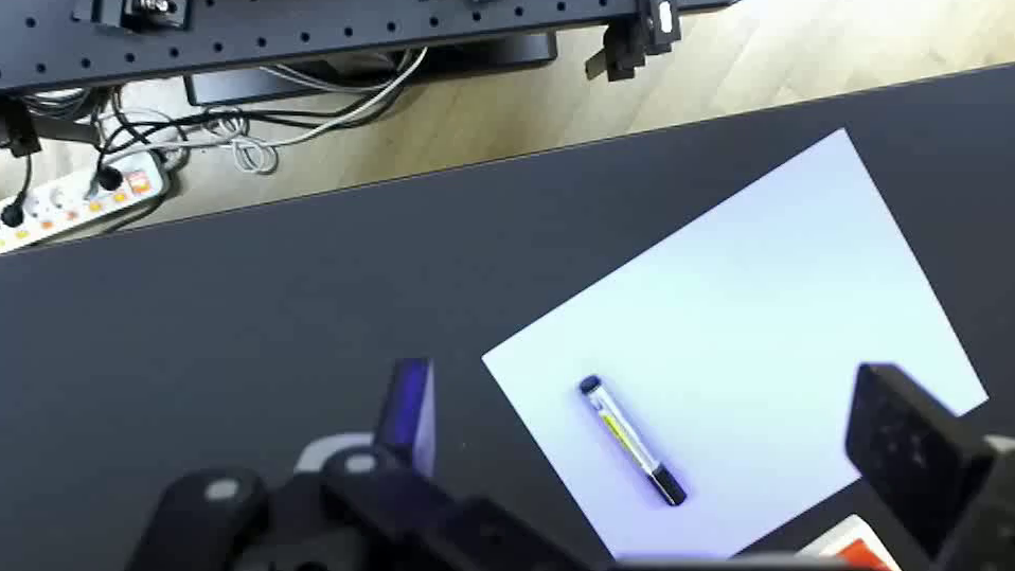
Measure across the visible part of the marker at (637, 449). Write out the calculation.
Physical span ~ 13.0 cm
Endpoints: (584, 379), (679, 504)
Span in pixels = sqrt((679 - 584)**2 + (504 - 379)**2) = 157 px
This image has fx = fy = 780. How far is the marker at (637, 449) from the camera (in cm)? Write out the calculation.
Depth = focal length * physical span / span in pixels = 780 * 13.0 / 157 = 64.6 cm
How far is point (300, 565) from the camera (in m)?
0.11
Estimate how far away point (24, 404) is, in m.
0.59
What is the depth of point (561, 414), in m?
0.62
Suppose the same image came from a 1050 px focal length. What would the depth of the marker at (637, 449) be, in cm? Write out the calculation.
Depth = focal length * physical span / span in pixels = 1050 * 13.0 / 157 = 86.9 cm
